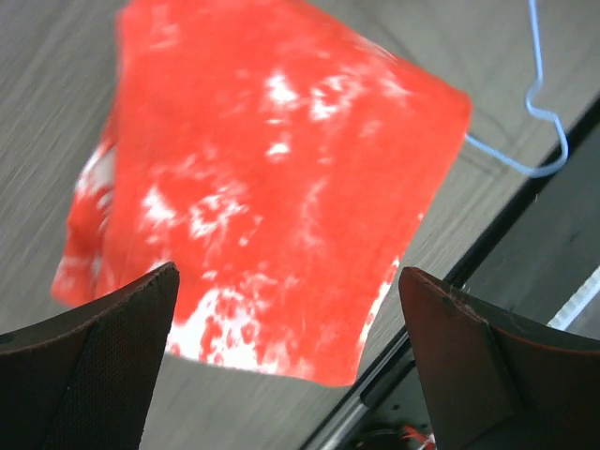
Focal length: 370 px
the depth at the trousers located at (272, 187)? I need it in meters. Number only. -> 0.253
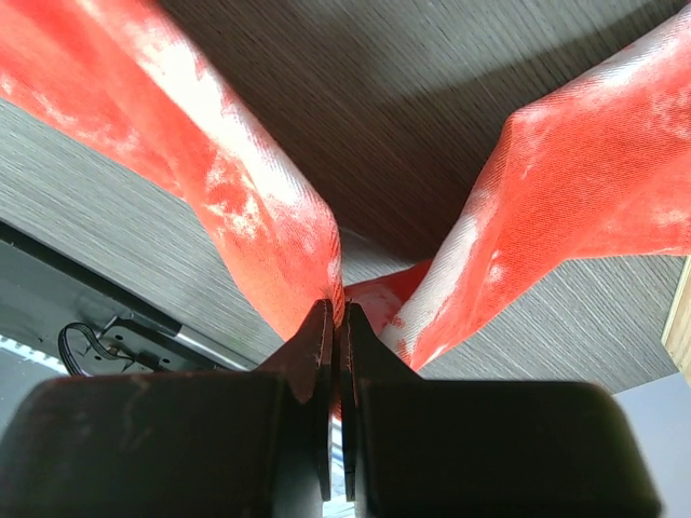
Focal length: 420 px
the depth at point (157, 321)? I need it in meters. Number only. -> 0.317
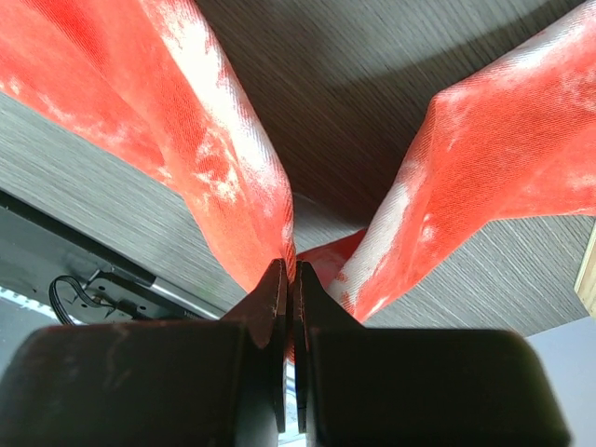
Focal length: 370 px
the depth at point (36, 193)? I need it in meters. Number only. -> 0.259
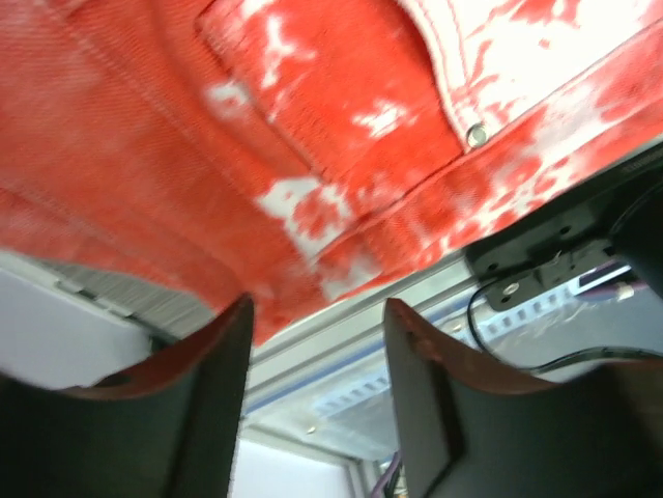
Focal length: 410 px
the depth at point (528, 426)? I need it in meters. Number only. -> 0.050
